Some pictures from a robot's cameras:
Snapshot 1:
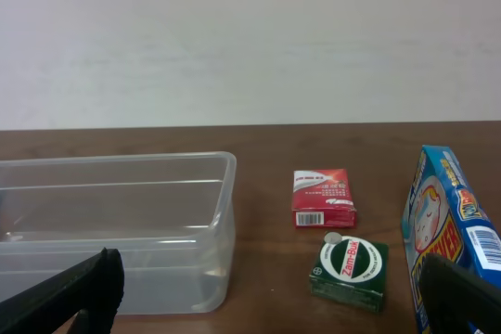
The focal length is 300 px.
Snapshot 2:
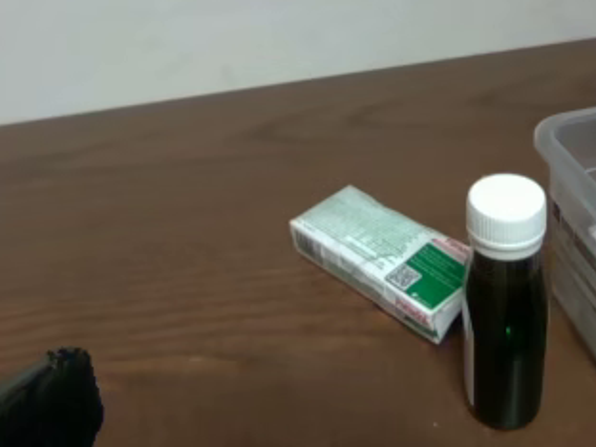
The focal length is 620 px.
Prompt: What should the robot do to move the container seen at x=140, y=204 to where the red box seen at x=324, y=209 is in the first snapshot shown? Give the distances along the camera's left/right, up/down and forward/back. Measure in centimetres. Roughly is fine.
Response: Right 21cm / down 0cm / back 2cm.

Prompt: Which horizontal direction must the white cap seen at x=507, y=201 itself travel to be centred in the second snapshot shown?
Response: Left.

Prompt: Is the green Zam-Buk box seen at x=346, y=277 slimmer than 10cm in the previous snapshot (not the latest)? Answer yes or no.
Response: Yes.

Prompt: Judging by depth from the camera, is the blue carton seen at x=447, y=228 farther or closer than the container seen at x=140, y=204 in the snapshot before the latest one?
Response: Closer.

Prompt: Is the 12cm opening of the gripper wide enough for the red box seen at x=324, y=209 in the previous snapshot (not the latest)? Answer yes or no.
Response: Yes.

